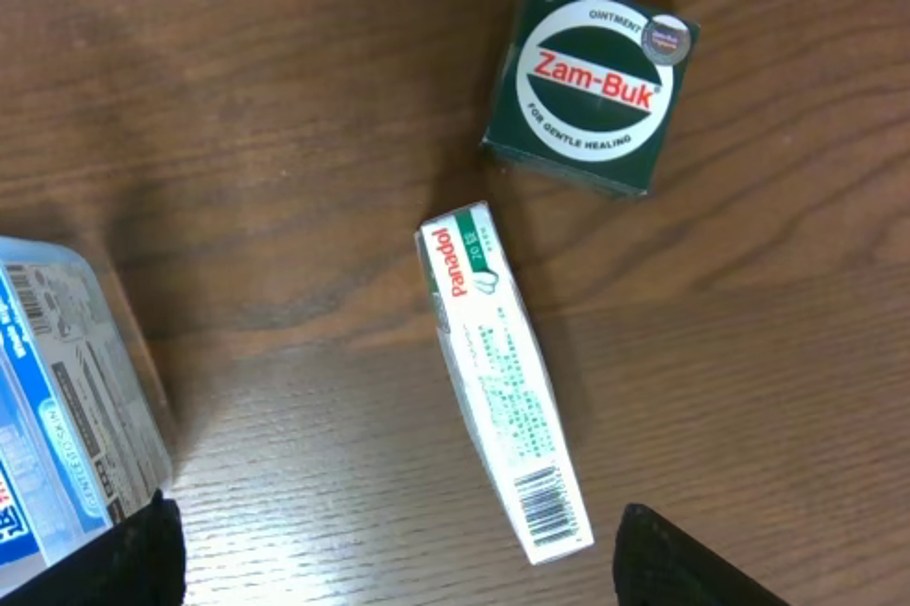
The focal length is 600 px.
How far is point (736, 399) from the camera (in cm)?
25.1
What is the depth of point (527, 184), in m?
0.239
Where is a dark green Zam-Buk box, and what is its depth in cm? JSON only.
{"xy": [588, 93], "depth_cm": 21.1}
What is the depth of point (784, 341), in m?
0.249
